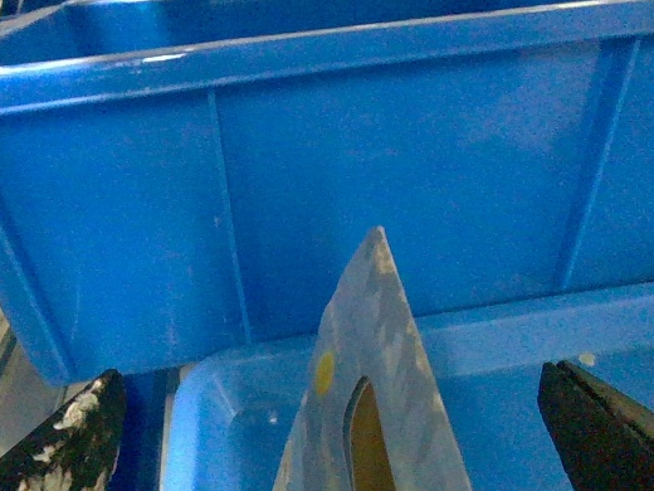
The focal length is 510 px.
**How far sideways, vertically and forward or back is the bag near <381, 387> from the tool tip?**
right: 1.2 cm, down: 1.2 cm, forward: 1.2 cm

